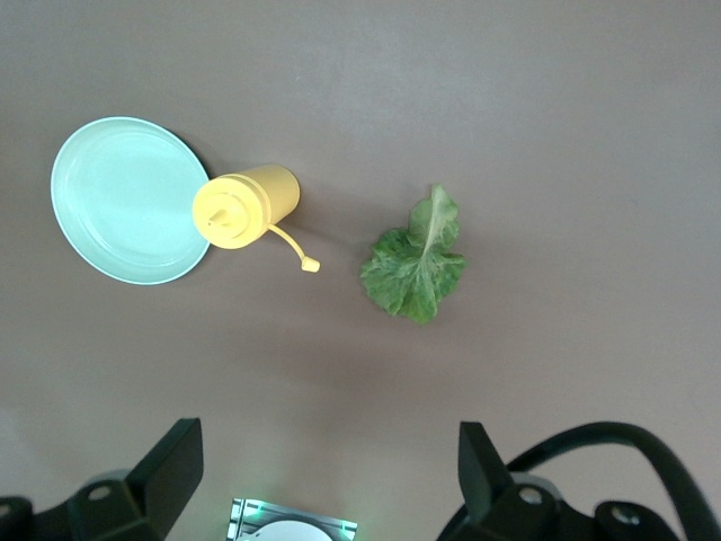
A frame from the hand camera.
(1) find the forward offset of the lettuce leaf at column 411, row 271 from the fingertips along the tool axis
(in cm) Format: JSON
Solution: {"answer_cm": 36.8}
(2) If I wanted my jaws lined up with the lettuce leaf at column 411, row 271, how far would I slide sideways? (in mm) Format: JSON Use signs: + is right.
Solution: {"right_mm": 73}
